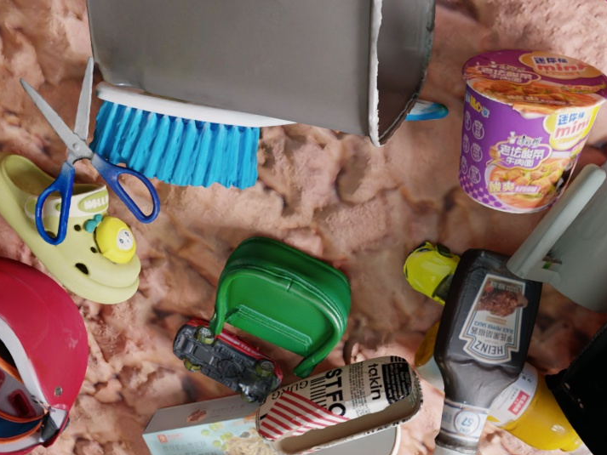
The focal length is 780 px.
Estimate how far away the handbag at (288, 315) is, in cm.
76.1
